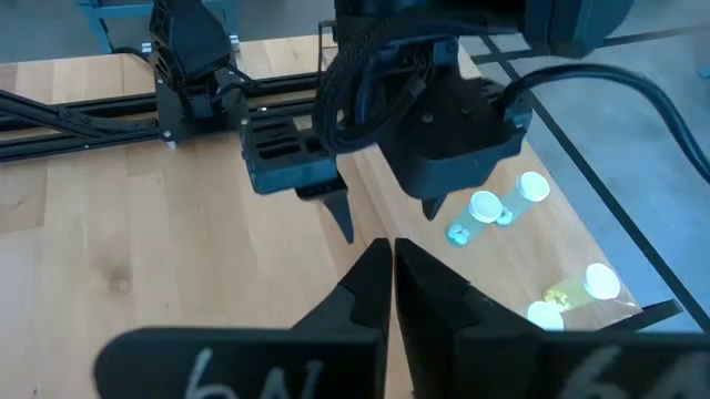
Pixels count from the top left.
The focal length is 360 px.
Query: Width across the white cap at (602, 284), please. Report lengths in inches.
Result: 1.1 inches
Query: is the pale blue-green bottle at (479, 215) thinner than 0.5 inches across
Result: nope
